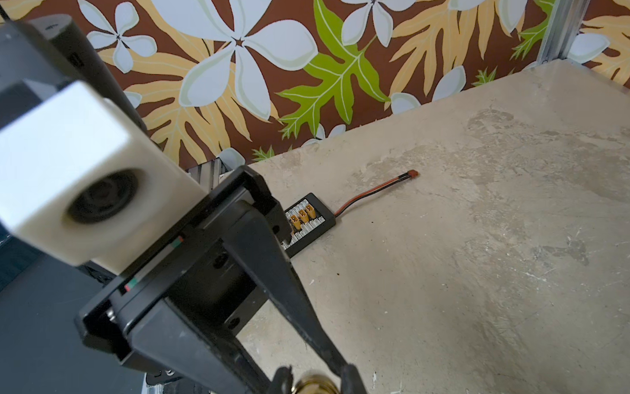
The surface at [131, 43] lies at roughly 18.1 inches from the camera.
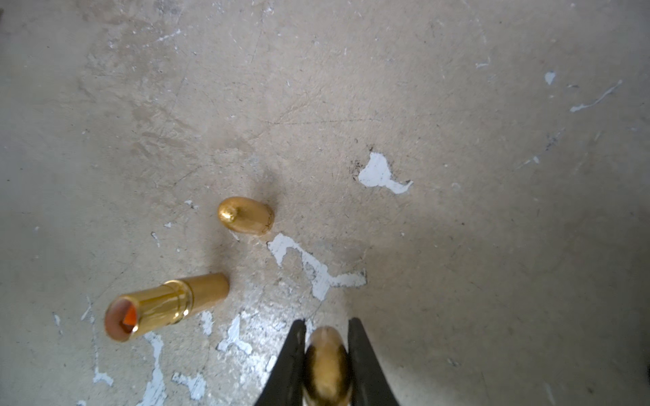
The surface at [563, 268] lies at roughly 4.6 inches from the camera.
